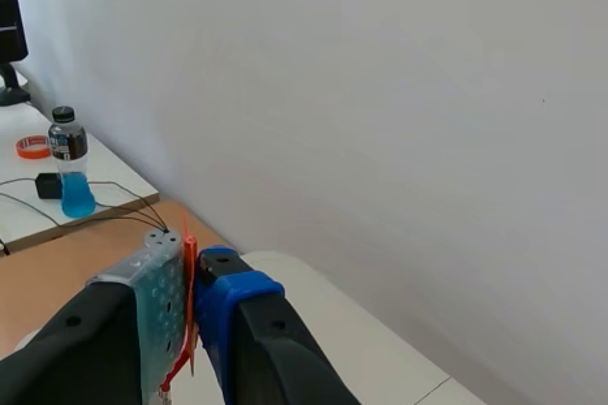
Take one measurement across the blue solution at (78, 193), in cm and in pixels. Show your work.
Actual size: about 9.4 cm
Edges: (78, 172), (78, 218)
Size in pixels = 218 - 172 = 46 px
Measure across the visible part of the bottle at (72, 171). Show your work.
Actual size: about 22.6 cm
Edges: (62, 107), (80, 217)
Size in pixels = sqrt((80 - 62)^2 + (217 - 107)^2) = 111 px
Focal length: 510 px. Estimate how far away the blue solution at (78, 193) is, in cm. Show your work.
Distance from the camera = focal length * actual size / size in pixels = 510 * 9.4 / 46 = 104.2 cm
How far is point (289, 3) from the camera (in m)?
0.684
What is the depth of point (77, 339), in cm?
8.4
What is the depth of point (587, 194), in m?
0.478
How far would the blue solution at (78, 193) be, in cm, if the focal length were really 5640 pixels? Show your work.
Distance from the camera = focal length * actual size / size in pixels = 5640 * 9.4 / 46 = 1152.5 cm
